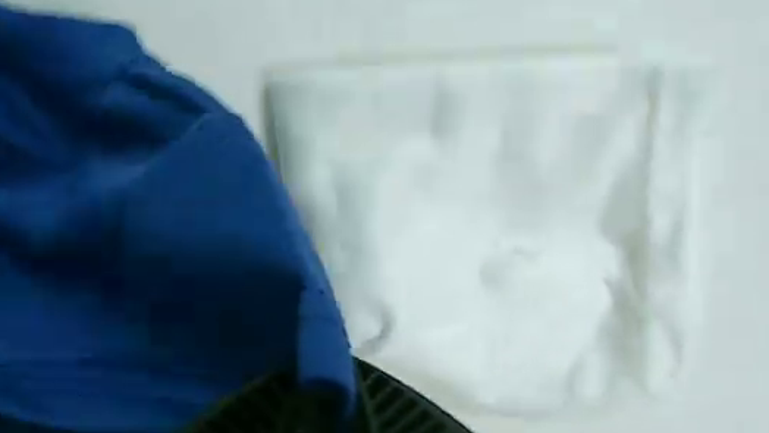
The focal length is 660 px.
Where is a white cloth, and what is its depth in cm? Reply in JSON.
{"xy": [495, 204], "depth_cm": 25.4}
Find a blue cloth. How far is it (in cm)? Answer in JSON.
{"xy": [103, 262], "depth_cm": 19.4}
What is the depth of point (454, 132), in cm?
25.1
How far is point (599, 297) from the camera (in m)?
0.260
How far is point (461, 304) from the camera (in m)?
0.247
